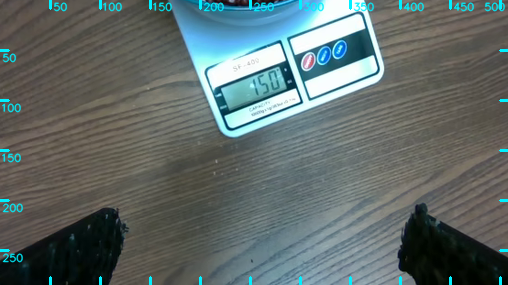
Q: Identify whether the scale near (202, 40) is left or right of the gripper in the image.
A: left
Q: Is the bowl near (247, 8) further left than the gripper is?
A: yes
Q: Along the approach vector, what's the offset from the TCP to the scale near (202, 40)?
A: 6.9 in
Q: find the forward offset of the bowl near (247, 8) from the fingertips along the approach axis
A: 4.4 in
